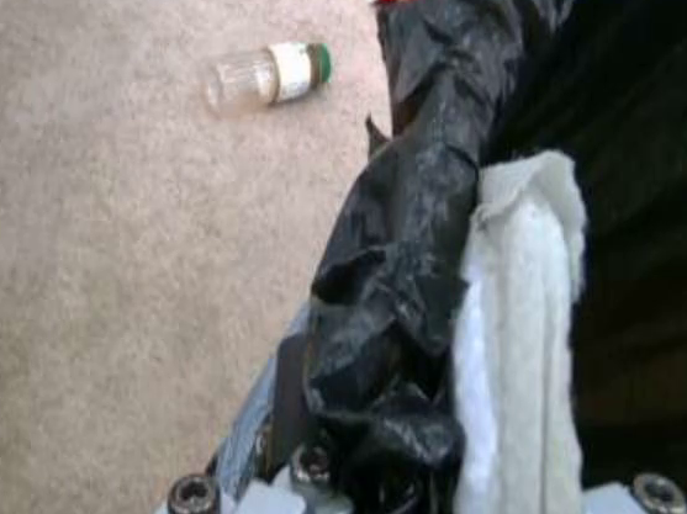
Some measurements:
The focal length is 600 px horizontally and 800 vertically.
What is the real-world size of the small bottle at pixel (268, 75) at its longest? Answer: Around 16.5 centimeters long.
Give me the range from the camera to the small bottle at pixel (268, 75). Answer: Somewhere near 73.5 centimeters.
